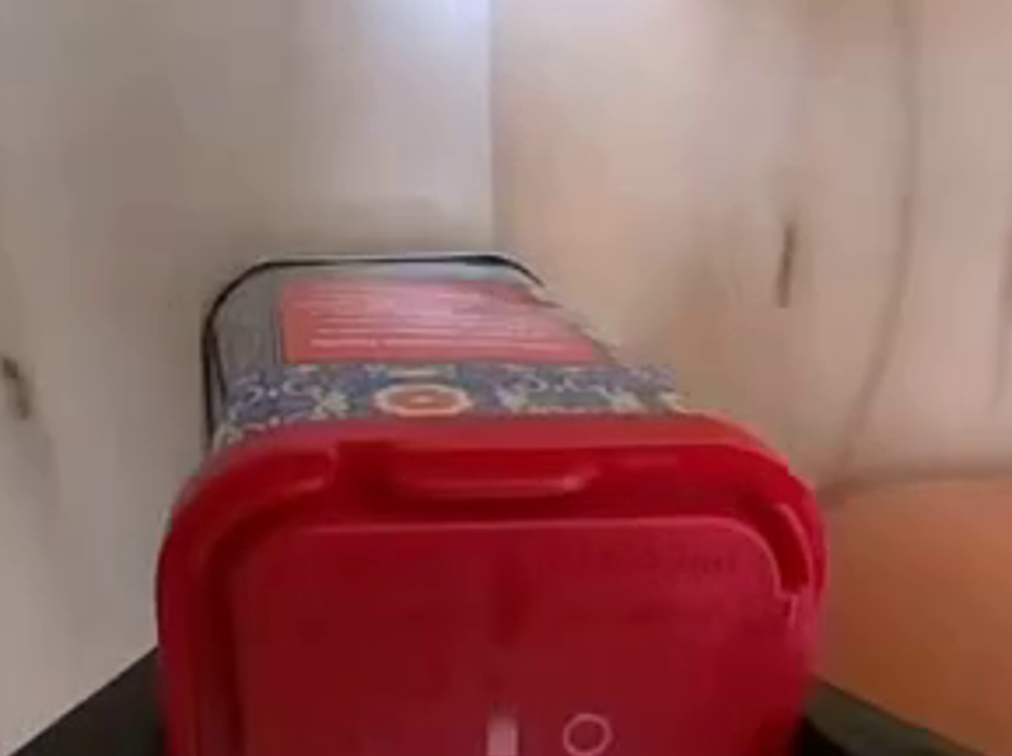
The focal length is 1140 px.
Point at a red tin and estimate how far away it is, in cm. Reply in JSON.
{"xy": [481, 719], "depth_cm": 7.8}
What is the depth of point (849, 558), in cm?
17.3
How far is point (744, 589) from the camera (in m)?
0.077
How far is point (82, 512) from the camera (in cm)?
19.1
